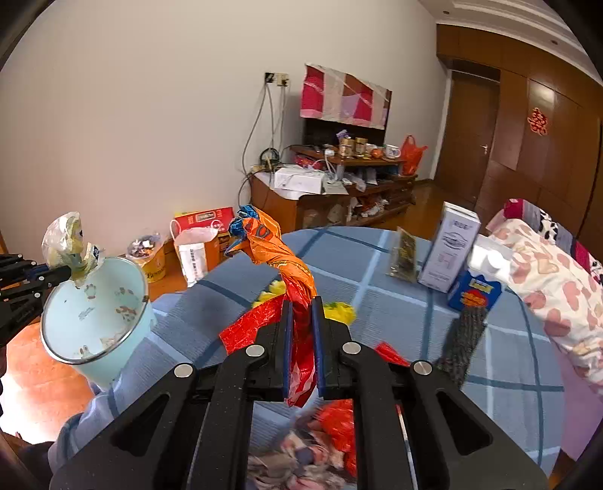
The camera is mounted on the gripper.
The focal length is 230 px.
Say the depth of the blue carton.
Answer: 25.8 cm
Locate a white carton with one point.
Answer: (449, 253)
Any blue checked table in view? Answer yes or no.
Answer: yes
